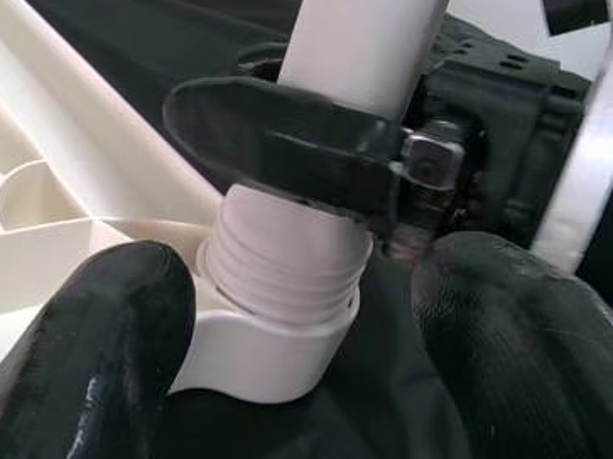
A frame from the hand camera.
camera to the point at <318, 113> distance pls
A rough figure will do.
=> 14cm
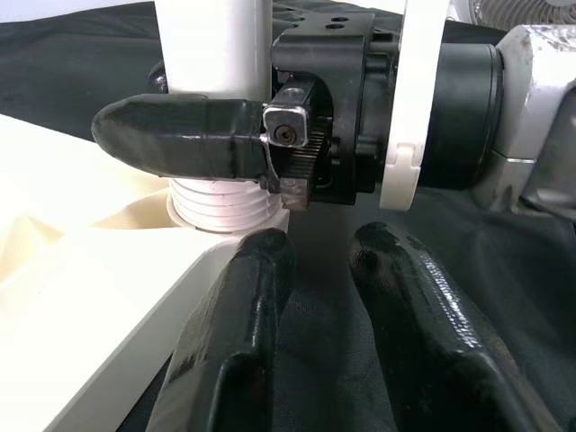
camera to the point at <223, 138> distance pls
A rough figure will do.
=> 9cm
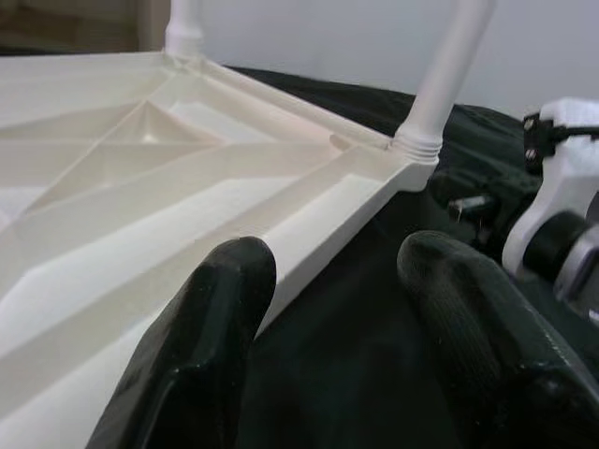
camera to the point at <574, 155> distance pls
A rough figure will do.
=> 22cm
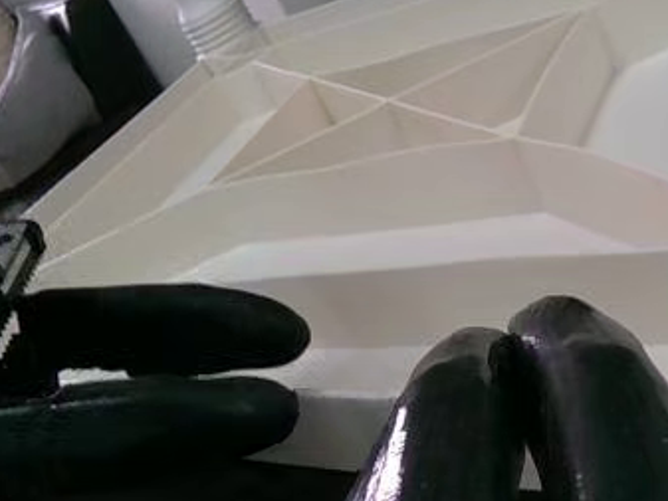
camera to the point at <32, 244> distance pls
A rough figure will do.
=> 24cm
